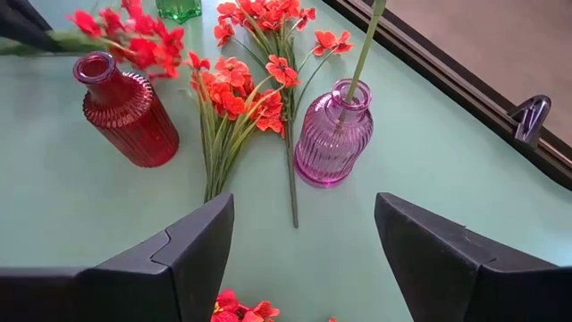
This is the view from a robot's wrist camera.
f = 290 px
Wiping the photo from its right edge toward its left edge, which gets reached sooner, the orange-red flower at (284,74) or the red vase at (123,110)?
the orange-red flower
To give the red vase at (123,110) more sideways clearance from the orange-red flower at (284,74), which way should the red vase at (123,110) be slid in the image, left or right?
left
